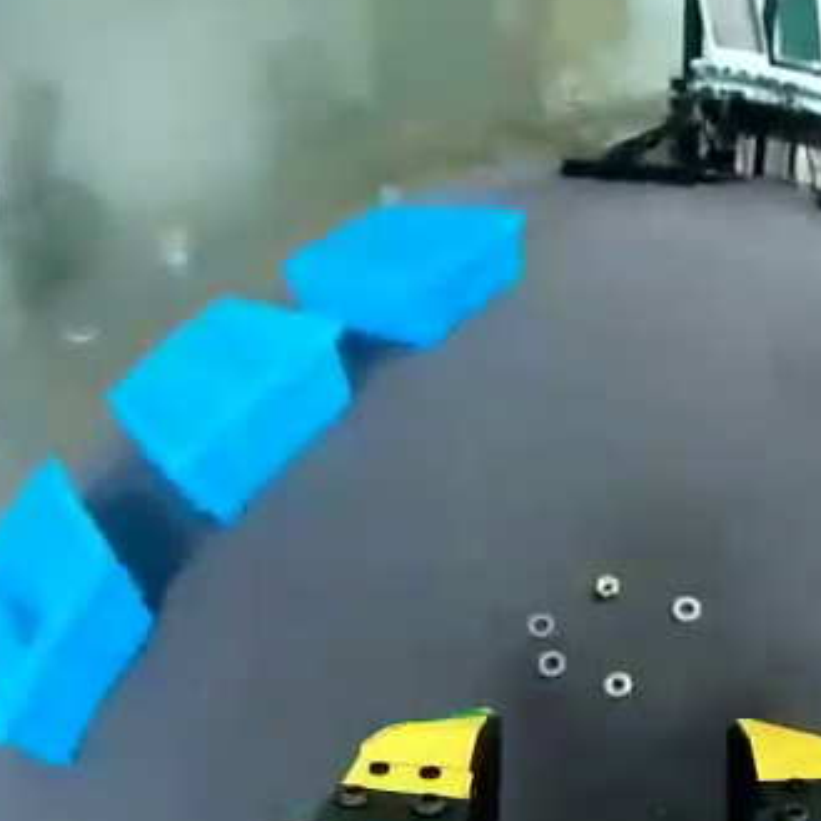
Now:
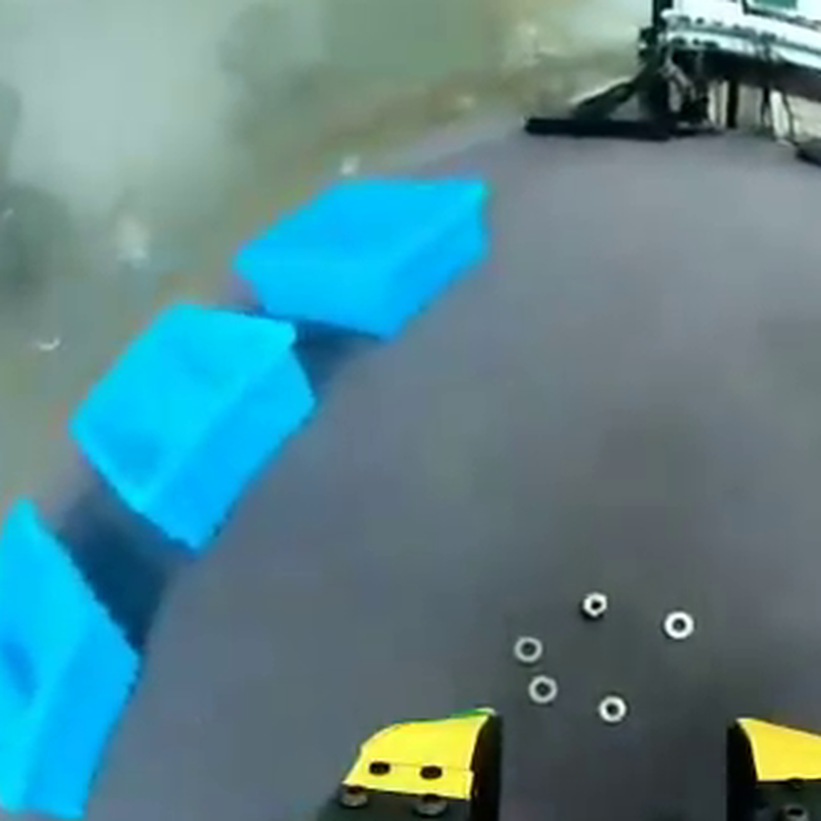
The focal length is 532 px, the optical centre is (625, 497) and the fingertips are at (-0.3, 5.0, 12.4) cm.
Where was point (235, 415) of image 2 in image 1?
[276, 398]
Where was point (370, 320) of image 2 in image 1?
[407, 331]
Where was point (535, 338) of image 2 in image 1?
[565, 355]
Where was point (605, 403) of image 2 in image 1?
[628, 415]
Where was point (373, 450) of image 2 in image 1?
[404, 444]
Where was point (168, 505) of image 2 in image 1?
[200, 475]
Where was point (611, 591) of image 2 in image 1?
[623, 575]
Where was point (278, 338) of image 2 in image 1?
[322, 330]
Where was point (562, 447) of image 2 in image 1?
[585, 452]
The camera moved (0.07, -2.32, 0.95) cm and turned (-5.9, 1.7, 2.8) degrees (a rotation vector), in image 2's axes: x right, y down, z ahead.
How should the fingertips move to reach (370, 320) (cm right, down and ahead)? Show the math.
In image 1: (407, 331)
Lens distortion: too large to triangulate
Depth by eye ~ 28.2 cm
Right of the camera ~ -15.4 cm
Down from the camera ~ -10.7 cm
Offset = (right, down, depth) - fingertips = (-15.4, -10.7, 28.2) - (-0.3, 5.0, 12.4) = (-15.1, -15.7, 15.8) cm
Between the fingers? no
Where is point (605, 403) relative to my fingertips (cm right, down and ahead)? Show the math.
In image 1: (628, 415)
Lens distortion: small
With the camera's turn undone = (628, 415) rotated by (5.9, -1.7, -2.8) degrees = (607, 358)
Parallax in y = 358 - 403 = -45 px
Pixels from centre = 358 - 497 = -139 px
Depth = (focal length * move down - pixels from centre * move ahead) / parallax = (532 * (-2.32) - (-139) * 0.95) / (-45) = (-1234.24 - (-132.05)) / (-45) = -1102.19 / (-45) = 24.5 cm
Right of the camera = (x - centre x) * depth / focal length = (605 - 625) * 24.5 / 532 = -0.9 cm
Down from the camera = (y - centre y) * depth / focal length = (403 - 497) * 24.5 / 532 = -4.3 cm
Offset = (right, down, depth) - fingertips = (-0.9, -4.3, 24.5) - (-0.3, 5.0, 12.4) = (-0.6, -9.3, 12.1) cm
Between the fingers? no
